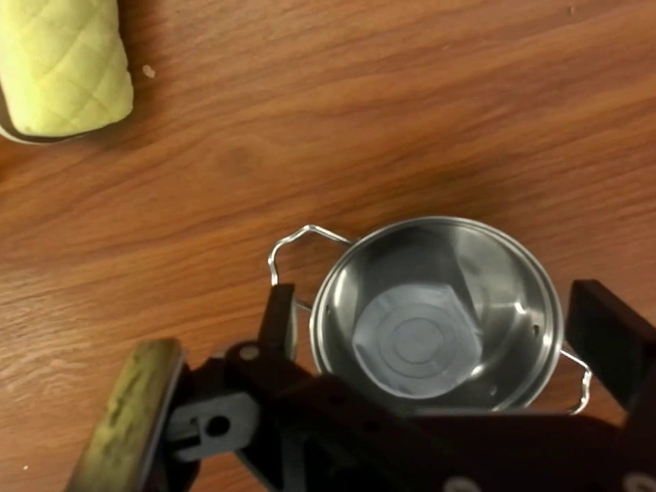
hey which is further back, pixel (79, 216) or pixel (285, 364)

Pixel (79, 216).

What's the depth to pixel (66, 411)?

282 mm.

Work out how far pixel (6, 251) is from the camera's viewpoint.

252 mm.

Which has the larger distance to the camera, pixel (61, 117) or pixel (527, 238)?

Pixel (527, 238).

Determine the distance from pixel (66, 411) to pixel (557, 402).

263 mm.

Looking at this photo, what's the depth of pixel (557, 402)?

251 mm.

